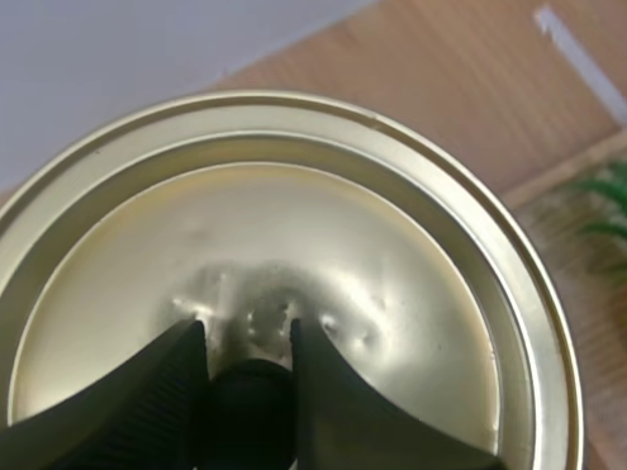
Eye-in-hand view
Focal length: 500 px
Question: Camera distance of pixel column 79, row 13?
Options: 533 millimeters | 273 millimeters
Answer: 273 millimeters

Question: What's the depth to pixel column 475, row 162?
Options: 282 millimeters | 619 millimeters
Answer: 282 millimeters

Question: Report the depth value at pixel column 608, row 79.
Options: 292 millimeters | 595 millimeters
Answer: 292 millimeters

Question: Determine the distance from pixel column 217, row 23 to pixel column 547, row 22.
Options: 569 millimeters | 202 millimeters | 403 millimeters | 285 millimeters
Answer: 202 millimeters

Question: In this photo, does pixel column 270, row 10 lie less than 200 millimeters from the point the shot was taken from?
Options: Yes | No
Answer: No

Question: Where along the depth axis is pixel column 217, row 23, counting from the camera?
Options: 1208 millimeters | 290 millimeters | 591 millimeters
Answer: 290 millimeters

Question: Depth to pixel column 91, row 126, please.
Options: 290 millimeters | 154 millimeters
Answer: 290 millimeters

